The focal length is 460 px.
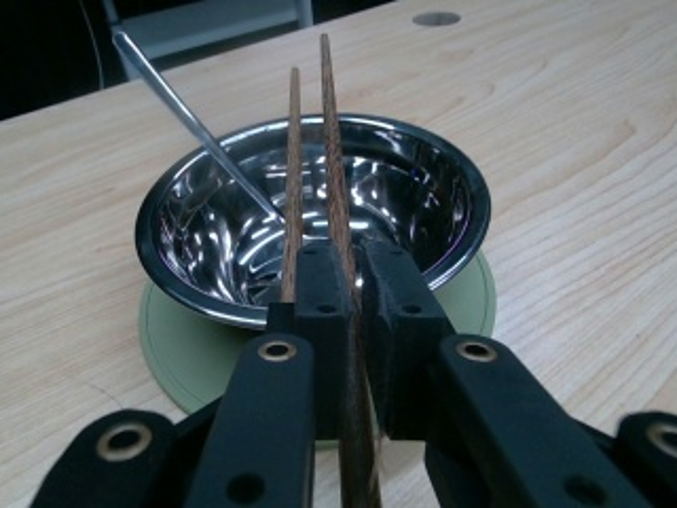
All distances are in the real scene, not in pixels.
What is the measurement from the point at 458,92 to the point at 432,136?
6.80 inches

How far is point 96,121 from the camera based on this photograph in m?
0.361

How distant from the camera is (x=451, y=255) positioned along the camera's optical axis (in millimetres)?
153

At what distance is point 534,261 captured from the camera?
0.222 m

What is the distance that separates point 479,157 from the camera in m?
0.290

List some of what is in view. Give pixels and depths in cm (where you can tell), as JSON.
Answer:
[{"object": "metal utensil handle", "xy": [193, 132]}, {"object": "green coaster", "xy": [193, 350], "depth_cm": 18.7}, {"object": "steel bowl", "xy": [320, 216]}]

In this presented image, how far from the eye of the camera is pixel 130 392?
0.583 ft

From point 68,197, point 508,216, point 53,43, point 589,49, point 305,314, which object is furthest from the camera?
point 53,43

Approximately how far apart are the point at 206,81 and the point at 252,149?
0.740 feet

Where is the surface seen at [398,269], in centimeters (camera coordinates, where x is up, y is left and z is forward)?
(-0.3, -1.2, 9.2)

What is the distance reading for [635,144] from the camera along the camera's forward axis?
0.290 m

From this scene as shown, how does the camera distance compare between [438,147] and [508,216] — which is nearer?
[438,147]

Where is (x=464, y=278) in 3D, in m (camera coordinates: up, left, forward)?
(-0.011, -0.056, 0.211)

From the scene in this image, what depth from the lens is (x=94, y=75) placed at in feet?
5.129

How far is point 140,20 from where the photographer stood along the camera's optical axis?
1.524 metres

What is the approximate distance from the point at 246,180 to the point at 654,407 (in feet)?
0.597

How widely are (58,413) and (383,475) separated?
127 millimetres

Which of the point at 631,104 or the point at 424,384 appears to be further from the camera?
the point at 631,104
